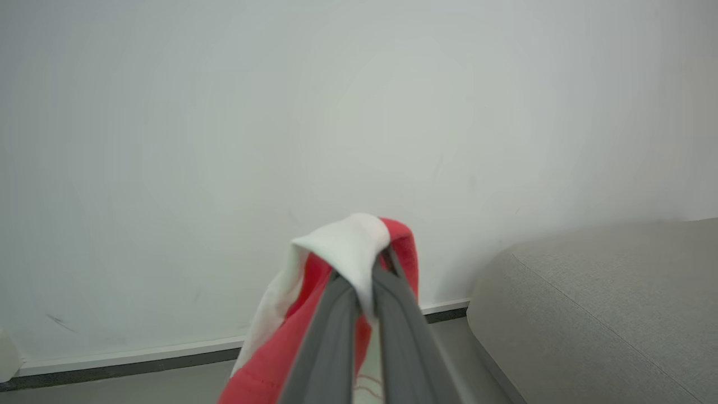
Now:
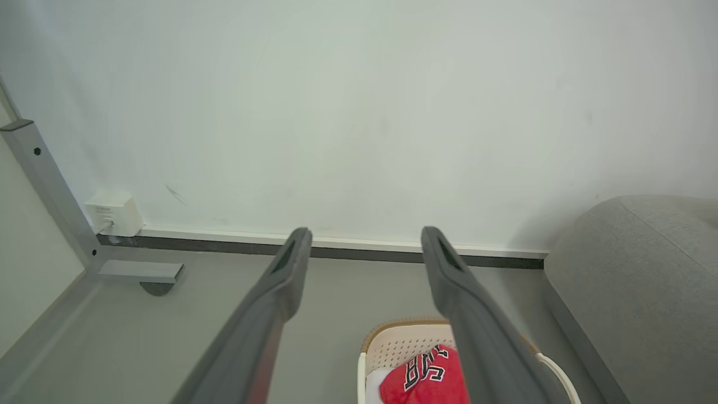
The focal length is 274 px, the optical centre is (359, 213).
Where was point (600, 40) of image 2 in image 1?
[462, 122]
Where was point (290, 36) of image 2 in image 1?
[173, 148]
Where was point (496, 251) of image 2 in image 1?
[425, 309]
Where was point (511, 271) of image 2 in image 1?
[443, 325]
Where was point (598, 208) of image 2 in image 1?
[496, 260]
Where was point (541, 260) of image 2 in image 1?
[464, 309]
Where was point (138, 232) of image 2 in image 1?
[15, 373]
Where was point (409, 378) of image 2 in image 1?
out of view
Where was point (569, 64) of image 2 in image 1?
[442, 143]
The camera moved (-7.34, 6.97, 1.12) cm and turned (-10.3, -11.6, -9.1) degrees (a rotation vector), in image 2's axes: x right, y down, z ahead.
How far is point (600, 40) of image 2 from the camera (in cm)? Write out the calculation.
Match in image 1: (462, 122)
Lens distortion: too large to triangulate
Estimated depth ≈ 47.3 cm
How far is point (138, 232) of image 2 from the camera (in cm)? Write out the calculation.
Match in image 1: (15, 373)
Lens distortion: too large to triangulate
Estimated depth ≈ 67.5 cm
